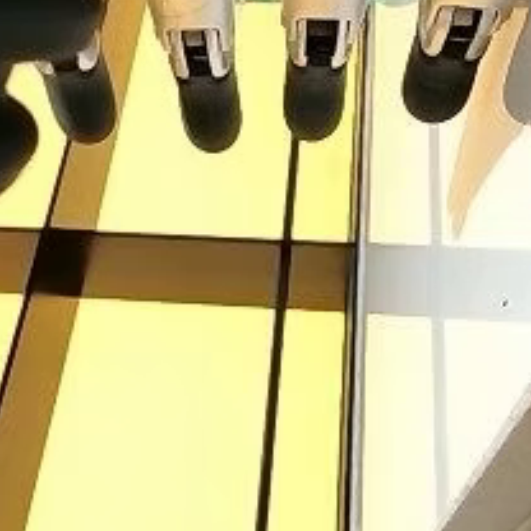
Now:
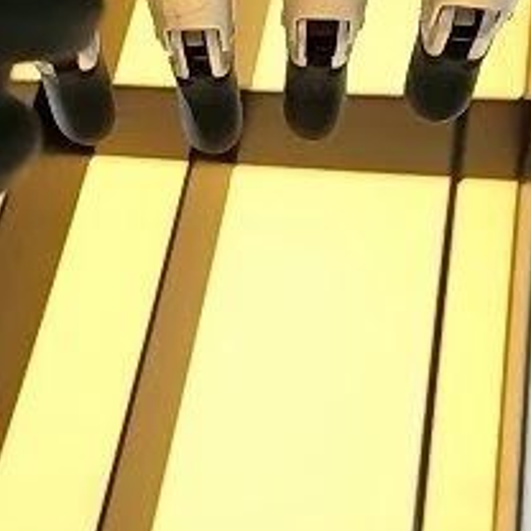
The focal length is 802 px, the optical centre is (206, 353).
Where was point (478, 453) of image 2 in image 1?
out of view
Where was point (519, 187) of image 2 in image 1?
[340, 308]
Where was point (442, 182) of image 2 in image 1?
[269, 311]
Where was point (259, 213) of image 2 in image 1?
[101, 333]
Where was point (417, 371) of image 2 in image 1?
[252, 486]
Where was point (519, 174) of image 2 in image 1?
[339, 296]
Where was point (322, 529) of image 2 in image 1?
out of view
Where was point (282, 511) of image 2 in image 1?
out of view
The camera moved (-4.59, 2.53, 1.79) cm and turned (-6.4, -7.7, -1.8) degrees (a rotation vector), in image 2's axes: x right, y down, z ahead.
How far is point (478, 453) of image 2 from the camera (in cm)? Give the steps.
In image 1: out of view, so can't triangulate
Depth ≈ 64.1 cm
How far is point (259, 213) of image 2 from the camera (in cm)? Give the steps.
In image 1: (101, 333)
Lens distortion: small
Corrected for the turn = (101, 333) rotated by (6.4, 7.7, 1.8) degrees = (211, 242)
Parallax in x = 211 - 259 = -48 px
Pixels from centre = 211 - 206 = 5 px
Depth = (focal length × move right - pixels from centre × move ahead) / parallax = (802 × (-4.59) - 5 × 1.79) / (-48) = (-3681.18 - 8.95) / (-48) = -3690.13 / (-48) = 76.9 cm
